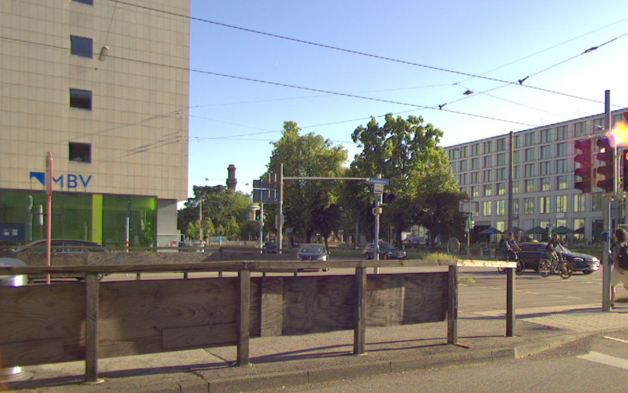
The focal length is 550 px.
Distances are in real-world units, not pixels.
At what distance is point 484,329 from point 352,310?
274 cm

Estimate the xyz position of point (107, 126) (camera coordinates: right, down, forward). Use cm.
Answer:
(-1356, -439, 3813)

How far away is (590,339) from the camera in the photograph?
300 inches

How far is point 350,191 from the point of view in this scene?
70.7m

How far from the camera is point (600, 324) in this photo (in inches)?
346

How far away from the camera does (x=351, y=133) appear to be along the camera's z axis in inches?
2676

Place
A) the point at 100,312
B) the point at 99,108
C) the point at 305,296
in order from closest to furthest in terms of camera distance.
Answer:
the point at 100,312, the point at 305,296, the point at 99,108

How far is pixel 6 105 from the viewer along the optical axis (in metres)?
35.7

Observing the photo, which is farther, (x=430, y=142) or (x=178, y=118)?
(x=430, y=142)

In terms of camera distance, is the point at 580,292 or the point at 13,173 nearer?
the point at 580,292

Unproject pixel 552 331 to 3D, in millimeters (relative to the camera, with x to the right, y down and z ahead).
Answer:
(3620, 1964, 8026)

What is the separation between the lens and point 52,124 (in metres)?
36.7

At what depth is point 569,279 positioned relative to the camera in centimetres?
1918

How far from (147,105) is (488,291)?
100 ft

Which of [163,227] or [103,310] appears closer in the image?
[103,310]

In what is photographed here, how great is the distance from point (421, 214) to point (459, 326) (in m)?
52.5

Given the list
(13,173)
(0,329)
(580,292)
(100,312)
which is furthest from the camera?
(13,173)

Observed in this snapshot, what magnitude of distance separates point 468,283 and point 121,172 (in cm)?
2784

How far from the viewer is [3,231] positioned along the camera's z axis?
30994mm

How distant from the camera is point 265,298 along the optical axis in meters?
5.92

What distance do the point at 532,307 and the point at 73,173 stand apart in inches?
1150

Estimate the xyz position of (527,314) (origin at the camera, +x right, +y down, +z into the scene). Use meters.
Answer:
(3.91, 2.07, 9.73)

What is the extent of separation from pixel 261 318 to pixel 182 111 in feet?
119
